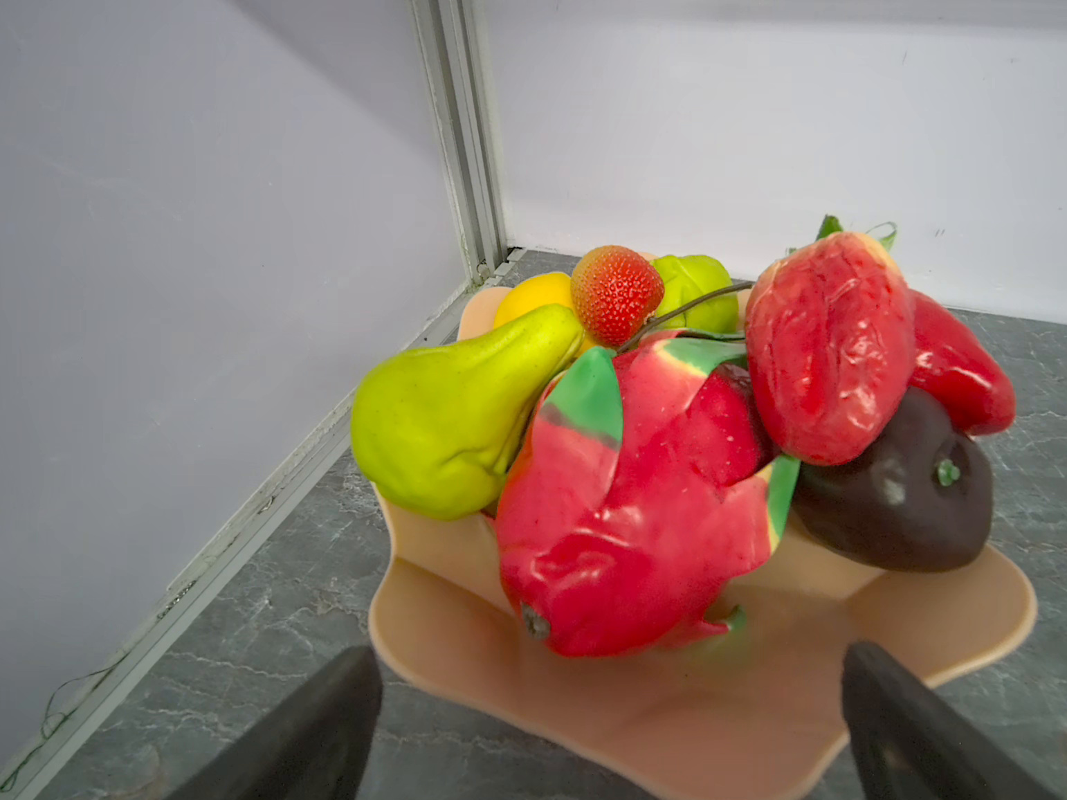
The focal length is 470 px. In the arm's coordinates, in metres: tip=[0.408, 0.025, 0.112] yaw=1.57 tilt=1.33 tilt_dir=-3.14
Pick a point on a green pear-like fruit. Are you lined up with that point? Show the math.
Green pear-like fruit: at (442, 405)
Spot straight below the gripper: (598, 754)
Offset right in the image: about -0.050 m
Offset up in the image: about 0.081 m
Image right, in the arm's axes = (cos(yaw), sin(yaw)) = (cos(1.57), sin(1.57)) = (0.001, 1.000)
Image up, in the arm's axes = (-sin(yaw), cos(yaw)) = (-1.000, 0.001)
Move = offset right * image right + offset up * image up = -0.050 * (0.001, 1.000) + 0.081 * (-1.000, 0.001) = (-0.081, -0.050) m
New position = tip + move = (0.408, 0.025) + (-0.081, -0.050) = (0.327, -0.025) m
Length of the move = sqrt((-0.081)^2 + (-0.050)^2) = 0.095 m
Lined up (within 0.02 m)? 0.095 >= 0.02, so no
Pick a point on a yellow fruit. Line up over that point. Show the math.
Yellow fruit: at (544, 289)
Spot straight below the gripper: (598, 754)
Offset right in the image: about -0.023 m
Offset up in the image: about 0.164 m
Image right, in the arm's axes = (cos(yaw), sin(yaw)) = (cos(1.57), sin(1.57)) = (0.001, 1.000)
Image up, in the arm's axes = (-sin(yaw), cos(yaw)) = (-1.000, 0.001)
Move = offset right * image right + offset up * image up = -0.023 * (0.001, 1.000) + 0.164 * (-1.000, 0.001) = (-0.164, -0.023) m
New position = tip + move = (0.408, 0.025) + (-0.164, -0.023) = (0.244, 0.002) m
Length of the move = sqrt((-0.164)^2 + (-0.023)^2) = 0.166 m
Lined up already (within 0.02 m)? 0.166 >= 0.02, so no
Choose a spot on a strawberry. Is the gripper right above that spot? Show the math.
Strawberry: at (617, 286)
Spot straight below the gripper: (598, 754)
Offset right in the image: about 0.010 m
Offset up in the image: about 0.142 m
Image right, in the arm's axes = (cos(yaw), sin(yaw)) = (cos(1.57), sin(1.57)) = (0.001, 1.000)
Image up, in the arm's axes = (-sin(yaw), cos(yaw)) = (-1.000, 0.001)
Move = offset right * image right + offset up * image up = 0.010 * (0.001, 1.000) + 0.142 * (-1.000, 0.001) = (-0.142, 0.010) m
New position = tip + move = (0.408, 0.025) + (-0.142, 0.010) = (0.266, 0.035) m
Length of the move = sqrt((-0.142)^2 + 0.010^2) = 0.142 m
Lined up (within 0.02 m)? 0.142 >= 0.02, so no
